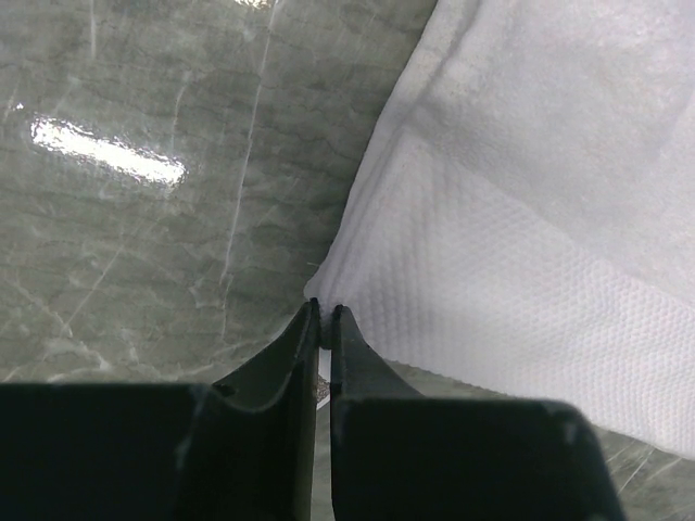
**Question:** Need to know how much deeper pixel (556, 327) is than pixel (19, 102).
**Answer:** about 6.7 cm

**Question:** Tell me the distance from the viewpoint to pixel (128, 96).
**Answer:** about 12.5 cm

**Question:** depth from camera for pixel (404, 296)
**Answer:** about 16.9 cm

**Question:** Estimate the distance between the camera and pixel (124, 234).
**Answer:** about 14.3 cm

**Question:** Who's farther from the camera here, pixel (367, 101) or pixel (498, 370)?
**Answer:** pixel (498, 370)

